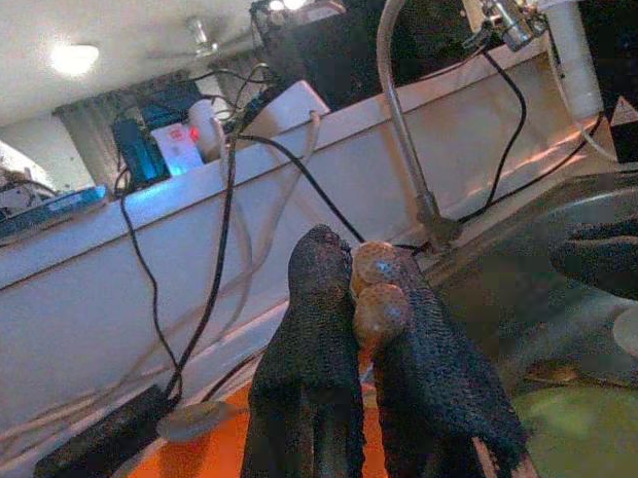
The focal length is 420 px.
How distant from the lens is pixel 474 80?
0.640 meters

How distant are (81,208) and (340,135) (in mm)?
314

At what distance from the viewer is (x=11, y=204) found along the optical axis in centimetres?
50.2

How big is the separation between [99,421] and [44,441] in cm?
5.2

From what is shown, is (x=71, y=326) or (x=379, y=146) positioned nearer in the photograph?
(x=71, y=326)

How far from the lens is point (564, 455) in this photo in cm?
41.2

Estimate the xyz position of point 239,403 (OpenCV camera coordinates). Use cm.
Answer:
(-6.3, 13.0, 32.7)

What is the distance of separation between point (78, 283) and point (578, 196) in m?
0.658

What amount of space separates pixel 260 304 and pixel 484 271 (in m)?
0.300

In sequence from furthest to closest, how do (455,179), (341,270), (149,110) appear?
(455,179), (149,110), (341,270)

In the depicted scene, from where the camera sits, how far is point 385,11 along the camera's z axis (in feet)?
1.540

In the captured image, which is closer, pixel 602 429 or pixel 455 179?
pixel 602 429

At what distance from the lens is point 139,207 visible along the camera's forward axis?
449 mm

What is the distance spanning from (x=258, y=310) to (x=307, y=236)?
443 mm

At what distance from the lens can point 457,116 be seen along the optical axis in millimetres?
659

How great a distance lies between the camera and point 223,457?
30.5 centimetres

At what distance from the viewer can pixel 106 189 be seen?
41.0 centimetres

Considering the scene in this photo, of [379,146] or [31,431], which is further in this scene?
[379,146]

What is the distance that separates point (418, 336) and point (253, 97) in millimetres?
514

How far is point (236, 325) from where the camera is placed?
20.34 inches

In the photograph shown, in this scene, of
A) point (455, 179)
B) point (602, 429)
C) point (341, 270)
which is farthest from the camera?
point (455, 179)

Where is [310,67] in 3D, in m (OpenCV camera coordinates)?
(-0.014, -0.261, 0.639)

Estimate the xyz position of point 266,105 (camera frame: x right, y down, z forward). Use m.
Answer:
(-0.064, -0.161, 0.508)
